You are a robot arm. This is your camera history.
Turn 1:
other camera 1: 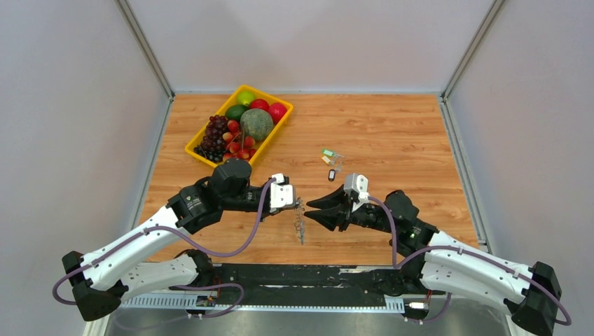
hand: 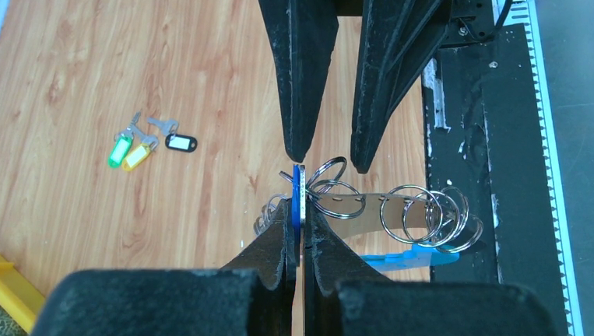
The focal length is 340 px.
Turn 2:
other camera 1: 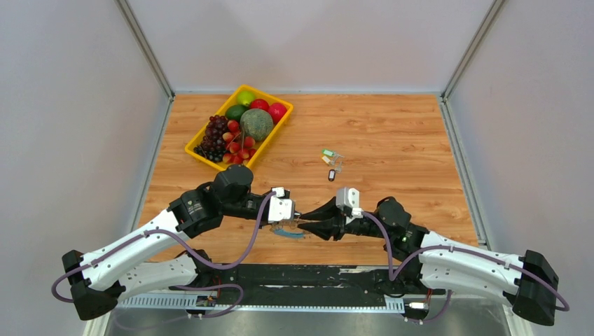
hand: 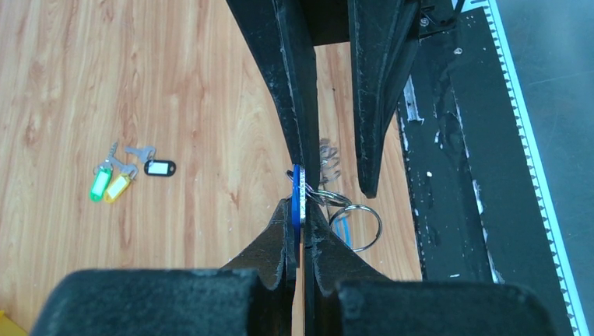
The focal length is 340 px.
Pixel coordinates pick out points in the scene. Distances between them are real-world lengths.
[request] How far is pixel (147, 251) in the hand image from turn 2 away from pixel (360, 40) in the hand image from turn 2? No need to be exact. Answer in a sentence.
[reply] The direct distance between pixel (147, 251) in the hand image from turn 2 and pixel (360, 40) in the hand image from turn 2 works out to 0.41 metres.
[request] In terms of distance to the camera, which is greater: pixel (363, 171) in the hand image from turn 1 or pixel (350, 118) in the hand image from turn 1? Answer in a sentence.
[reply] Of pixel (363, 171) in the hand image from turn 1 and pixel (350, 118) in the hand image from turn 1, the more distant from the viewpoint is pixel (350, 118) in the hand image from turn 1.
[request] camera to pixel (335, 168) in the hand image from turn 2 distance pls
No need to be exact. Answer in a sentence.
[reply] Pixel (335, 168) in the hand image from turn 2 is at a depth of 0.39 metres.
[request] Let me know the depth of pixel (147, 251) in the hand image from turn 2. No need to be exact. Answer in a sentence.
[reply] Seen from the camera, pixel (147, 251) in the hand image from turn 2 lies at a depth of 0.43 metres.
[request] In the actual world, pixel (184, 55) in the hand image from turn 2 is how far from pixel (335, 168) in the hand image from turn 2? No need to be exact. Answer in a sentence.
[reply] The direct distance between pixel (184, 55) in the hand image from turn 2 and pixel (335, 168) in the hand image from turn 2 works out to 0.28 metres.
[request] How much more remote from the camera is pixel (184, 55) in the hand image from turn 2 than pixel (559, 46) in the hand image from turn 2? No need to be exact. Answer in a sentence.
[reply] From the camera, pixel (184, 55) in the hand image from turn 2 is more distant than pixel (559, 46) in the hand image from turn 2 by 0.14 metres.
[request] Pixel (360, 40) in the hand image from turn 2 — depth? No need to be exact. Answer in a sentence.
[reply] The estimated depth of pixel (360, 40) in the hand image from turn 2 from the camera is 0.11 metres.
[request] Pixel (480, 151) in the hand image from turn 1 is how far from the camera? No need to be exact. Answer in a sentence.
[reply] Pixel (480, 151) in the hand image from turn 1 has a depth from the camera of 0.37 metres.
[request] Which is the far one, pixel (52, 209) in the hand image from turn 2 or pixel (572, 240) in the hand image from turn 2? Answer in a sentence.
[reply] When pixel (52, 209) in the hand image from turn 2 and pixel (572, 240) in the hand image from turn 2 are compared by camera distance, the farther is pixel (52, 209) in the hand image from turn 2.
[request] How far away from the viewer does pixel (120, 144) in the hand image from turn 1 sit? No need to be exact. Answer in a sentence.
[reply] From the lens, pixel (120, 144) in the hand image from turn 1 is about 0.47 metres away.
